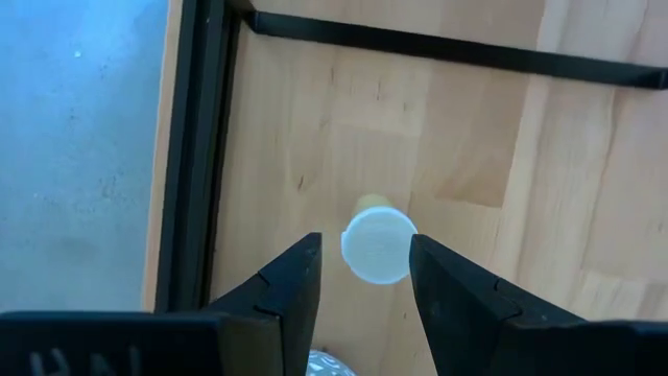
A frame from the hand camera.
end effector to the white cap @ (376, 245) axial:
0.011 m
